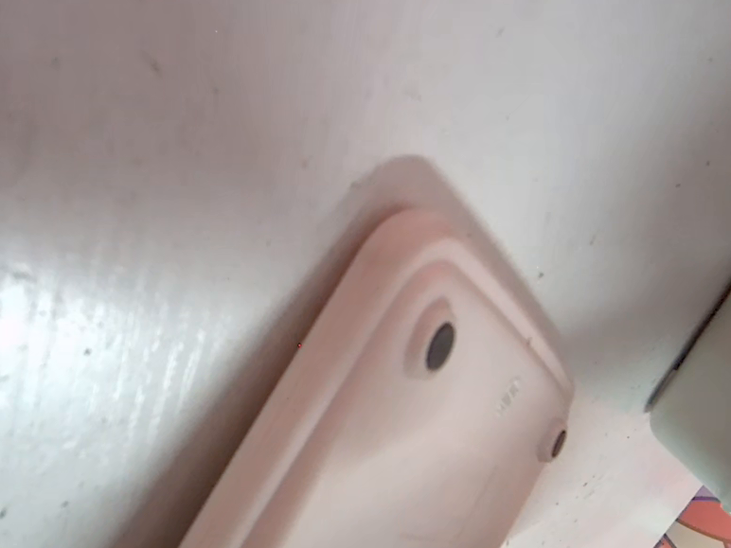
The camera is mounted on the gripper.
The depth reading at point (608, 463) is 0.316 m.
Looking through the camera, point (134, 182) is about 0.068 m away.
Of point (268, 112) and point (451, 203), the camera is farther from point (451, 203).
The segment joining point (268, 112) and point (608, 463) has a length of 0.290 m.
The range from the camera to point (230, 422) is 0.101 m.
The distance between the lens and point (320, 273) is 0.098 m.
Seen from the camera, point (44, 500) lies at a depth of 0.081 m.
